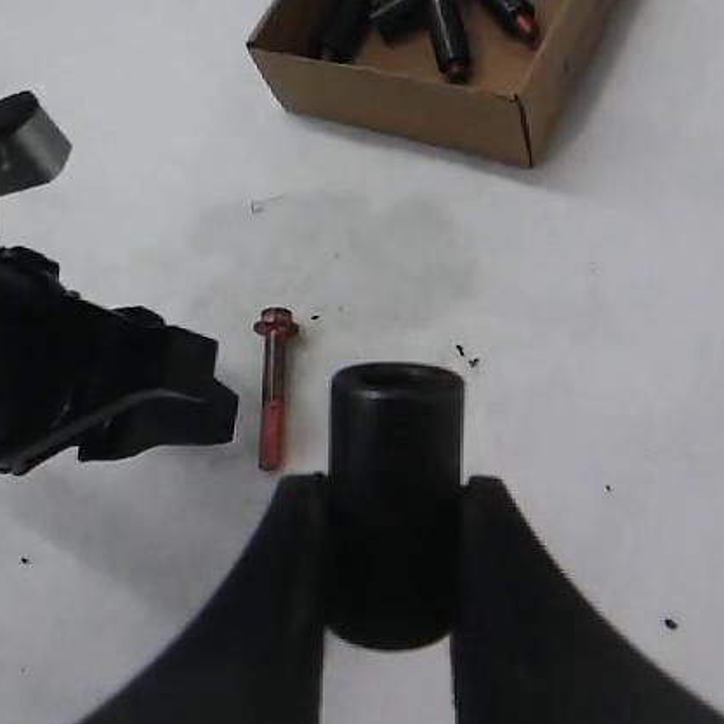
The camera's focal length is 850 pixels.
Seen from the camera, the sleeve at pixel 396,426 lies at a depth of 104 mm.
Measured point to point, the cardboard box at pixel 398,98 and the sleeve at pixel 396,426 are 328 mm apart.
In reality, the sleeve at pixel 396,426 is 16 mm wide.
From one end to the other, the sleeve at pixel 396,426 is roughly 35 mm.
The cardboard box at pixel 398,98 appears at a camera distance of 412 mm.
